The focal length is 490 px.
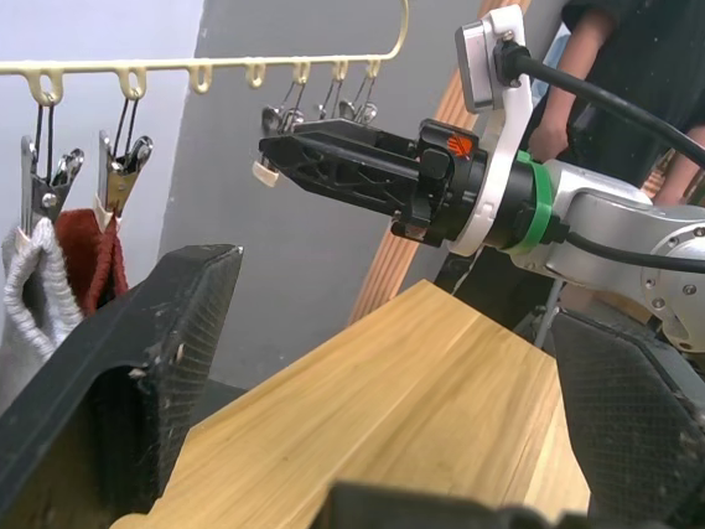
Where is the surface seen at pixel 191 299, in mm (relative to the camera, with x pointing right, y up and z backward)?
(-24, -5, -73)

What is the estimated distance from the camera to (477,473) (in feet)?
1.330

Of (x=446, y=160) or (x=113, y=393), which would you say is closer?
(x=113, y=393)

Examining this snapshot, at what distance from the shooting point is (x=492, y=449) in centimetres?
43.3

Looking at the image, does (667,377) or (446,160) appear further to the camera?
(446,160)

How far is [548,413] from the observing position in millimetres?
483

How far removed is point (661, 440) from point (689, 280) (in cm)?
18.4

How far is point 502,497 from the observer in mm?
386

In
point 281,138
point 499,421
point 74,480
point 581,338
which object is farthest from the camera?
point 499,421

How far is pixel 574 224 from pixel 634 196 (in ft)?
0.110

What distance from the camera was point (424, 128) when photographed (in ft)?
0.729

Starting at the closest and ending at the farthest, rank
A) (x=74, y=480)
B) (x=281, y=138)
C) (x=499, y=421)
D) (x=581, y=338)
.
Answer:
(x=74, y=480), (x=581, y=338), (x=281, y=138), (x=499, y=421)

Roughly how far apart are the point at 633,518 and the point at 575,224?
7.35 inches

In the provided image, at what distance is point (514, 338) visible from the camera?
0.601 metres

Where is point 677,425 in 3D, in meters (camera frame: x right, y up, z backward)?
(0.046, -0.023, -0.066)

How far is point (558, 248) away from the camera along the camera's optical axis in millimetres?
242

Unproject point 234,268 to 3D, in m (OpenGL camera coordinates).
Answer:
(-0.023, -0.001, -0.097)

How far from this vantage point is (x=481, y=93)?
0.208 meters

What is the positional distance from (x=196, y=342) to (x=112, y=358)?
0.55 inches

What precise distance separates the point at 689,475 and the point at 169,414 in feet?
0.232

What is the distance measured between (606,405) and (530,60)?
0.152m

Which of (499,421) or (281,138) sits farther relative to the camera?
(499,421)

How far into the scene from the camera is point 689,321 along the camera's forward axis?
223 millimetres
